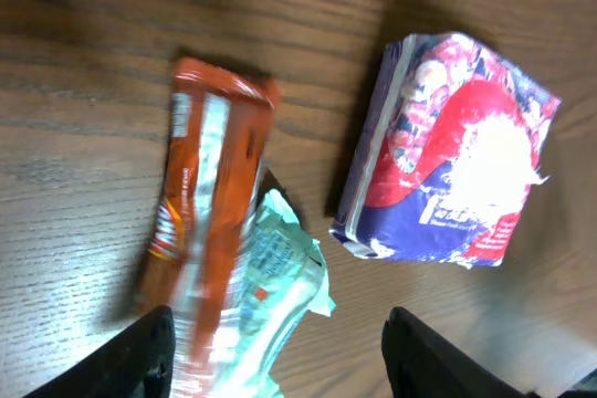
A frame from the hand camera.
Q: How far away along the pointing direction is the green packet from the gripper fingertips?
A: 6.7 cm.
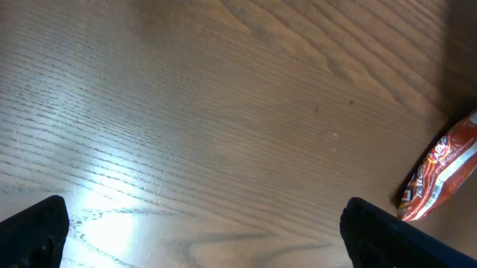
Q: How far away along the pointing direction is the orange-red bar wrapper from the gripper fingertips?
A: 19.0 cm.
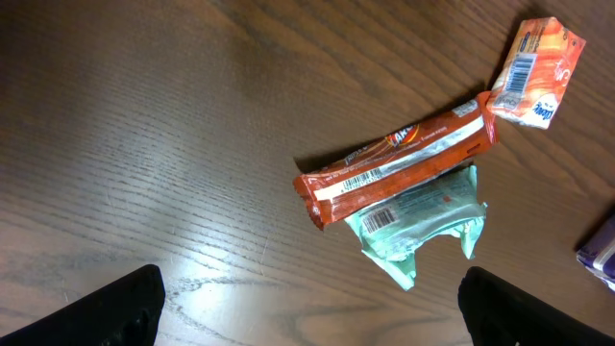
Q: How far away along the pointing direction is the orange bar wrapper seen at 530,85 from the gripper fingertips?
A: 16.7 cm.
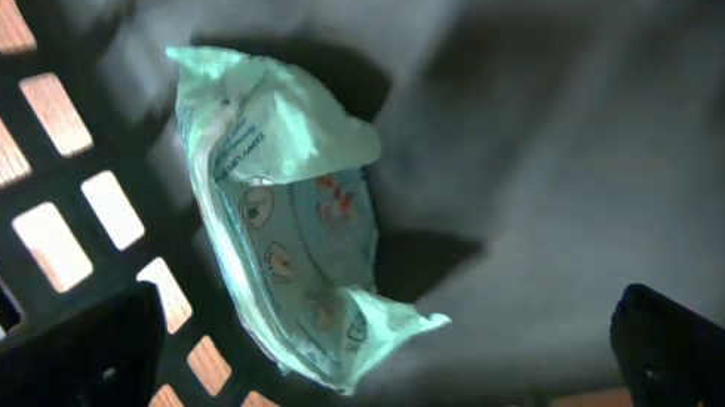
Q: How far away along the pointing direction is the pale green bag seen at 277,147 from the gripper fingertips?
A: 4.1 cm.
